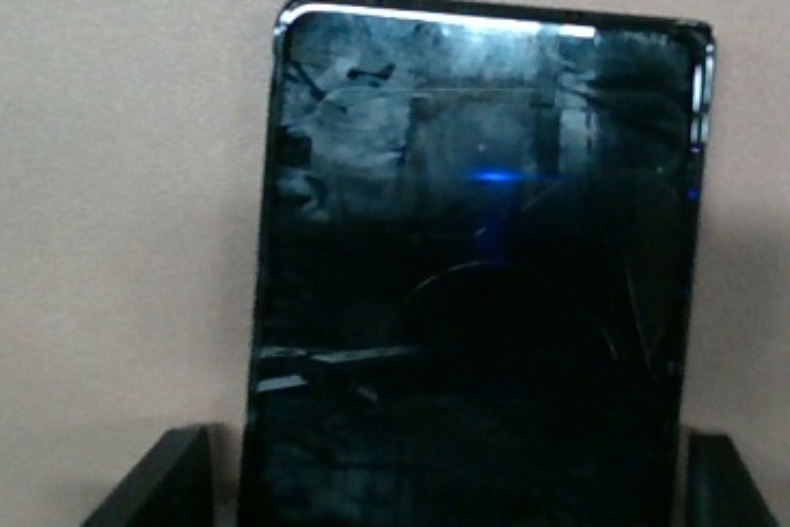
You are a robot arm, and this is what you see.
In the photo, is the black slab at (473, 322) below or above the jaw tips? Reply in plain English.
The black slab at (473, 322) appears above the jaw tips in the photo.
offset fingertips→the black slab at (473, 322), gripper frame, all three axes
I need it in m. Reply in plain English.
Should be 0.004 meters to the right, 0.035 meters up and 0.024 meters back.
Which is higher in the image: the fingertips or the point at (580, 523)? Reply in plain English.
The fingertips are higher in the image.
